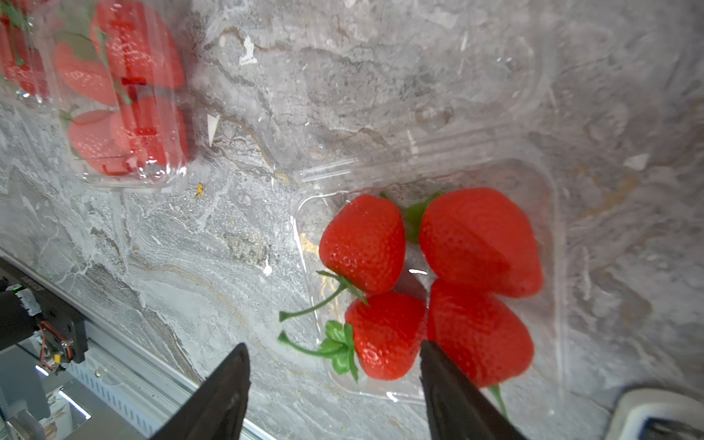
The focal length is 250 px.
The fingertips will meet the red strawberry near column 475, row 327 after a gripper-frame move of 5 cm right, 2 cm up and 0 cm back.
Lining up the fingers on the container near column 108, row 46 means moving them 12 cm left and 10 cm up.
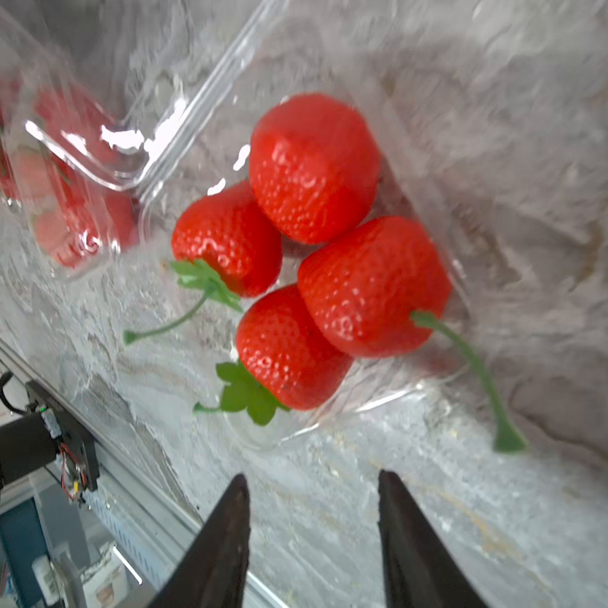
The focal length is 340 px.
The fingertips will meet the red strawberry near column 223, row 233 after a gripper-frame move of 3 cm left, 6 cm up and 4 cm forward.
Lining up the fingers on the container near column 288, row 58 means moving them 1 cm left and 11 cm up.
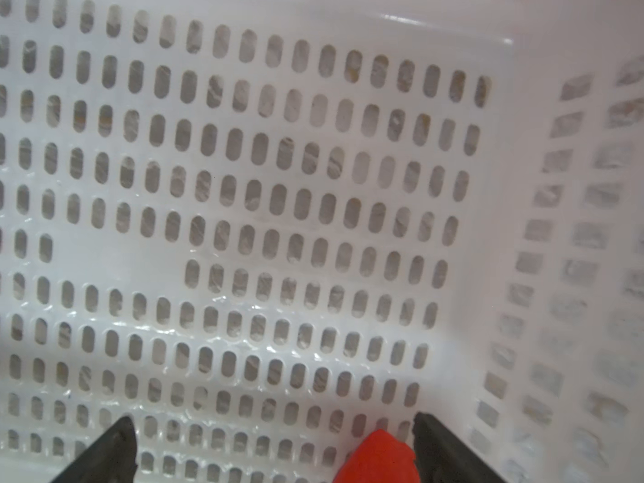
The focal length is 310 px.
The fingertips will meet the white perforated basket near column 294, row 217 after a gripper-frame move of 1 cm right, 5 cm up and 6 cm forward.
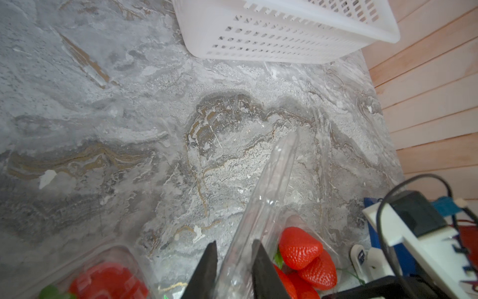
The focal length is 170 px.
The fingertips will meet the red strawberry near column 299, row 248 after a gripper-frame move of 6 cm right, 6 cm down and 4 cm forward.
